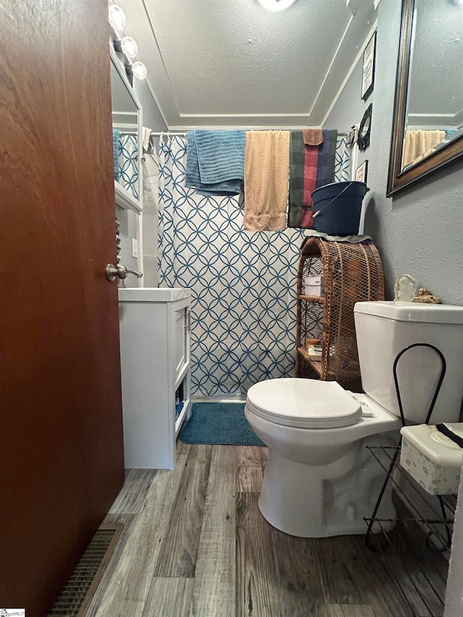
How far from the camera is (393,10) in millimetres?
1138

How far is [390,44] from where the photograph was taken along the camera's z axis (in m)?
1.17

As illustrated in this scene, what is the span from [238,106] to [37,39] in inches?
68.2

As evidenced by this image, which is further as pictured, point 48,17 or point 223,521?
point 223,521

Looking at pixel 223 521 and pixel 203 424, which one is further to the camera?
pixel 203 424

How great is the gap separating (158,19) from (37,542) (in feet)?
7.29

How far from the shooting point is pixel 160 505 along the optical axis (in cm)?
97

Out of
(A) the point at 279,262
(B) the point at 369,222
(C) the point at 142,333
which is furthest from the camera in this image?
(A) the point at 279,262

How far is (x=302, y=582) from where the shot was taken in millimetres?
729

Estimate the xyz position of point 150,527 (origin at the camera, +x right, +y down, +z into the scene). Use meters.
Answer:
(-0.28, 0.76, 0.89)

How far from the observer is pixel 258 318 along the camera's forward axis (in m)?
1.96

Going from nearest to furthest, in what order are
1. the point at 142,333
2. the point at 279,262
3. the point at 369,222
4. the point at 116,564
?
1. the point at 116,564
2. the point at 142,333
3. the point at 369,222
4. the point at 279,262

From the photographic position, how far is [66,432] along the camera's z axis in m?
0.69

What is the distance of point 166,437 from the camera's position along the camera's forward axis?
3.77 ft

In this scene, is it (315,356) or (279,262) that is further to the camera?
(279,262)

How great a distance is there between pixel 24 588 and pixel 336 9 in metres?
2.47

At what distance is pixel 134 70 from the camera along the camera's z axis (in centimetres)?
131

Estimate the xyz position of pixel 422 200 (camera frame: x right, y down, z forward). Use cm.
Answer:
(72, -40, 95)

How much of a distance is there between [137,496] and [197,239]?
5.01 ft

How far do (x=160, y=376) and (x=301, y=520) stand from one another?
2.44ft

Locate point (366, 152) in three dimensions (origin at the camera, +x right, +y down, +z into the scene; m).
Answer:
(0.75, -0.86, 1.41)

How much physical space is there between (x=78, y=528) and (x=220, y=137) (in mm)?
1992

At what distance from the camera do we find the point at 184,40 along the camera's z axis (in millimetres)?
1462
